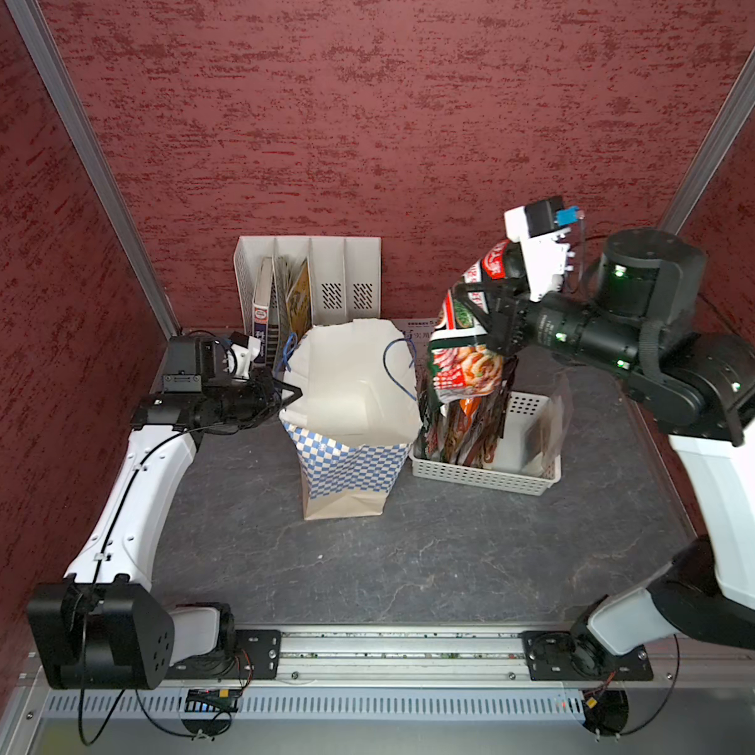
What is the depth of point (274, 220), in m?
1.020
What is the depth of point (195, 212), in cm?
100.4
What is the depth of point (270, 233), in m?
1.047
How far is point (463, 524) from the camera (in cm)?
90.3
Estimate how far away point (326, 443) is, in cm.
69.5
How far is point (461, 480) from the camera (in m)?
0.934
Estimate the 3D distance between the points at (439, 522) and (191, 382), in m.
0.560
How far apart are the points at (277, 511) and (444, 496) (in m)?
0.342
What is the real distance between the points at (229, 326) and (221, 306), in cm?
7.5
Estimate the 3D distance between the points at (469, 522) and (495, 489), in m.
0.091
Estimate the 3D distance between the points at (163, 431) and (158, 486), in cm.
6.9
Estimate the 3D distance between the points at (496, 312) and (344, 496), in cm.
50.6
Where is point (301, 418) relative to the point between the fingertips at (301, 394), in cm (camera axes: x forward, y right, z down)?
-2.1, 0.3, 3.7
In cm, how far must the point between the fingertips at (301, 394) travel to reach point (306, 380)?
4.5
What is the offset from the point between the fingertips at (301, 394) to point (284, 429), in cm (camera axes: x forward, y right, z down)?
-5.1, -1.9, 5.2
